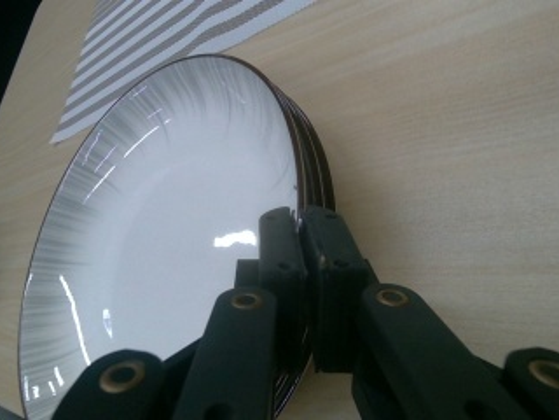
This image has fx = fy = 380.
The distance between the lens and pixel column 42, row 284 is 21.9 cm.
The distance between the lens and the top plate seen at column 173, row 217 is 21.6 cm.
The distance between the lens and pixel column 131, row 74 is 33.6 cm.
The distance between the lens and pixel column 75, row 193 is 22.9 cm.
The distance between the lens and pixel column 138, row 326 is 20.7 cm.
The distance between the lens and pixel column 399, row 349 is 5.9 cm.
